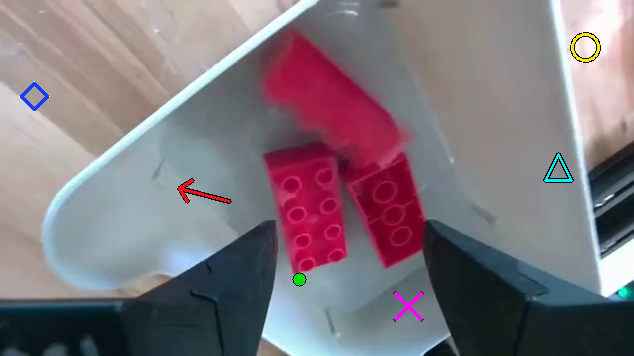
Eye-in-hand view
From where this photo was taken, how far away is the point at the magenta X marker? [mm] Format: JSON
{"result_mm": 221}
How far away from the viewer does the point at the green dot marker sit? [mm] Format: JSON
{"result_mm": 209}
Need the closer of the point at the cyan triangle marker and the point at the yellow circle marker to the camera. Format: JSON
{"result": "point at the cyan triangle marker"}
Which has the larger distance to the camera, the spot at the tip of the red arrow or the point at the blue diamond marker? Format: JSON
{"result": "spot at the tip of the red arrow"}
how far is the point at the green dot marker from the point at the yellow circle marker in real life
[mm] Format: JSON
{"result_mm": 224}
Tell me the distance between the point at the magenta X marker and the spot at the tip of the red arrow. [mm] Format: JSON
{"result_mm": 167}
